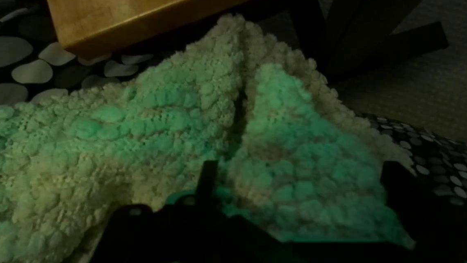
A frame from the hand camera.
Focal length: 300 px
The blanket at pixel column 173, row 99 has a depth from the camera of 199 millimeters.
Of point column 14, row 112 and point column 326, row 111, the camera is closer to point column 14, row 112.
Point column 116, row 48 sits 245 millimeters from the camera.
